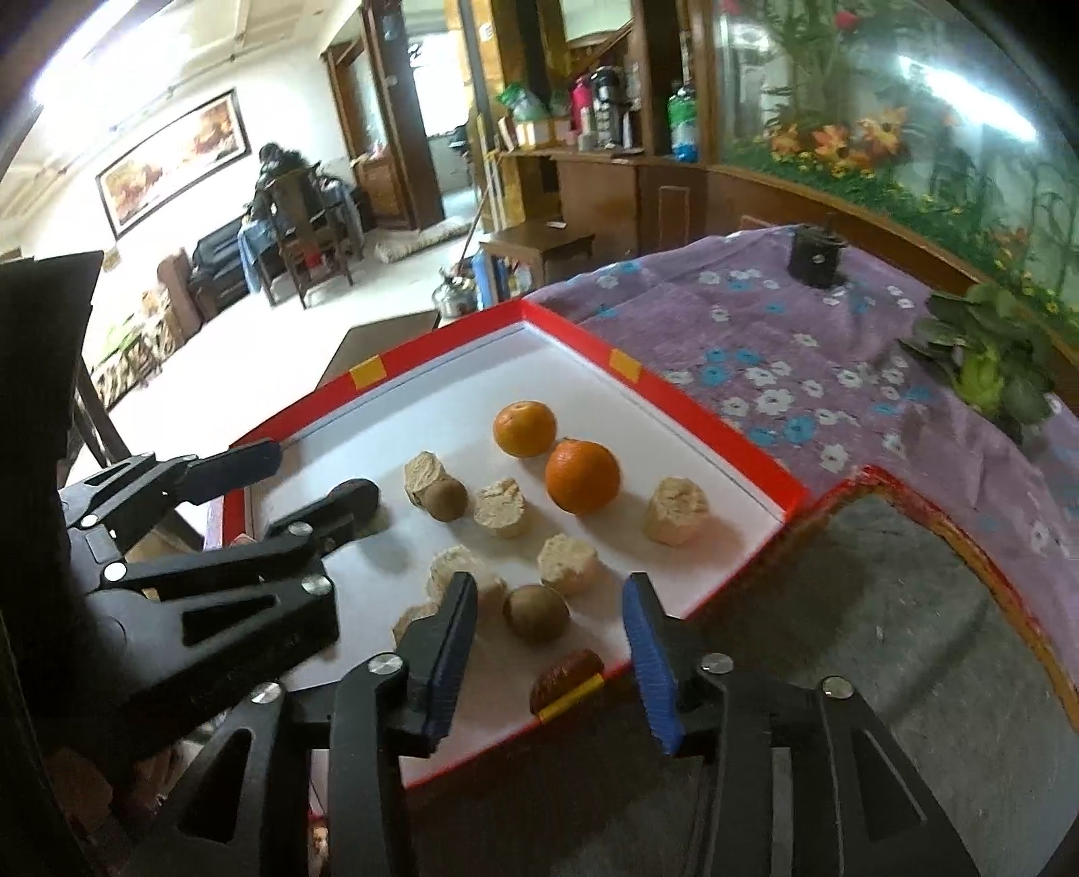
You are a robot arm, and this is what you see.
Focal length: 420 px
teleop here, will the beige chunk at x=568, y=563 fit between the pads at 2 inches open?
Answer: yes
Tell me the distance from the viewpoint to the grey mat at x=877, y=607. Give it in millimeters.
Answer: about 147 millimeters
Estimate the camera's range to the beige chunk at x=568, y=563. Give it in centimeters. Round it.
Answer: about 17 centimeters
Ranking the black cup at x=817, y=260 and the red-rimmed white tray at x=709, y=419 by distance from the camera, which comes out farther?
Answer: the black cup
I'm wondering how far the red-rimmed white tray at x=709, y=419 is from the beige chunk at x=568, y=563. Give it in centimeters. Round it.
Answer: about 11 centimeters
